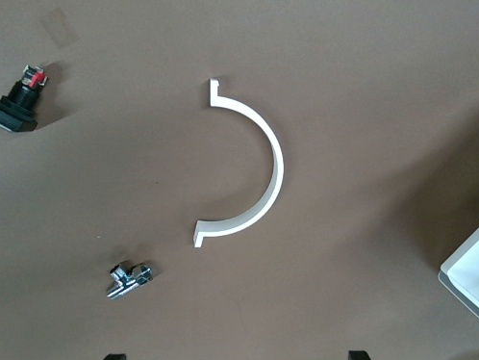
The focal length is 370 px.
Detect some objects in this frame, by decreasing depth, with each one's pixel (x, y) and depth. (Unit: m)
silver metal pipe fitting: [125, 281]; 0.464 m
white curved plastic part: [203, 228]; 0.454 m

